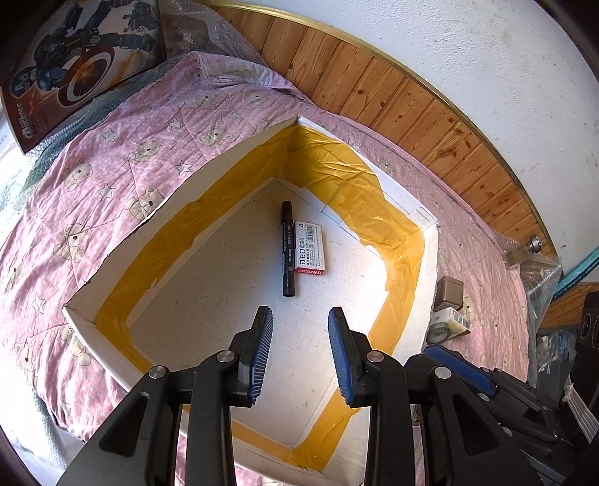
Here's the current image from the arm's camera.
At what distance from the camera does the marker seen at (287, 248) appear?
A: 7.3 cm
B: 28.4 cm
C: 18.1 cm
D: 11.5 cm
B

Depth to the surface at (289, 107), please.
A: 47.4 cm
B: 24.0 cm
A

What's the camera depth reading for the surface at (322, 291)?
A: 18.0 cm
B: 29.0 cm
B

Checking: how far is the surface at (267, 79) from my camera right now?
A: 20.2 cm
B: 47.2 cm
C: 30.9 cm
B

Looking at this photo, is the surface at (133, 291) or the surface at (441, 249) farther from where the picture was taken?
A: the surface at (133, 291)
B: the surface at (441, 249)
B

Along the viewing direction, how far away is the surface at (191, 217)?
A: 11.4 cm
B: 20.0 cm
C: 6.5 cm
B

Could you estimate how far the surface at (451, 225) is from the camera?
A: 51.9 cm
B: 29.6 cm
A

